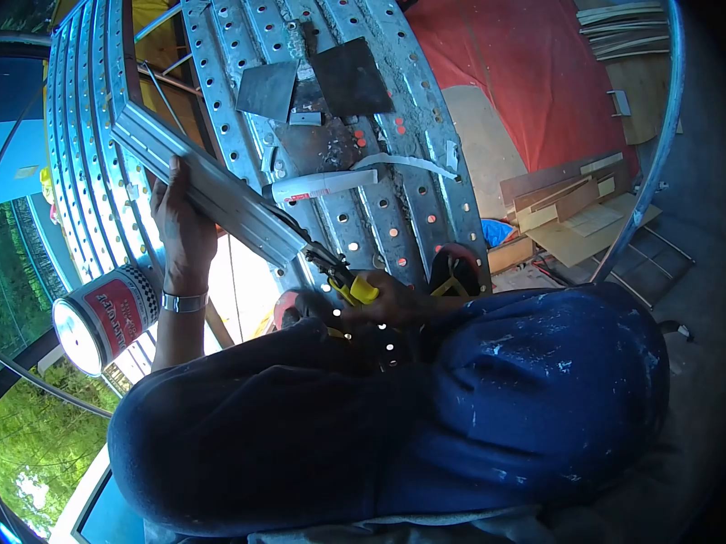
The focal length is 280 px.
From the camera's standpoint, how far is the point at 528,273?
319.9 cm

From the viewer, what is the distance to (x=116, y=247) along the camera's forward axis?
0.444 m

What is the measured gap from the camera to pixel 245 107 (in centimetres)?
37.8

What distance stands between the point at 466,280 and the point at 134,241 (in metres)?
0.673

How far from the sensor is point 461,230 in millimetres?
459

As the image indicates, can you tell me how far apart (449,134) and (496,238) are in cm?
310.3

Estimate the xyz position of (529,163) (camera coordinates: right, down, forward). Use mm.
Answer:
(2060, -1318, 2792)

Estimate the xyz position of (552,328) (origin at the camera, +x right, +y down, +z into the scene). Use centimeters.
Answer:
(10.5, 3.1, 12.6)

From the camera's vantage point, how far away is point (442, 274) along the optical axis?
454 millimetres

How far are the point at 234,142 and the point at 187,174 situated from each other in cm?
20.8

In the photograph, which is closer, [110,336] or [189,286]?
[189,286]

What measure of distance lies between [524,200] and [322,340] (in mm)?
3401

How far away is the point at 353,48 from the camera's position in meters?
0.348

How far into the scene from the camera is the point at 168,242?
0.737 feet

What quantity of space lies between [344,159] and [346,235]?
4.88 inches

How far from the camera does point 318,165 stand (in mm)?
414

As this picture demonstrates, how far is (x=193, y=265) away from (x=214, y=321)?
13.26 inches

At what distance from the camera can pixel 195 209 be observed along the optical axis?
0.794 feet

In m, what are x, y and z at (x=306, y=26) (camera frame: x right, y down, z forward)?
(-0.090, -0.427, 0.336)
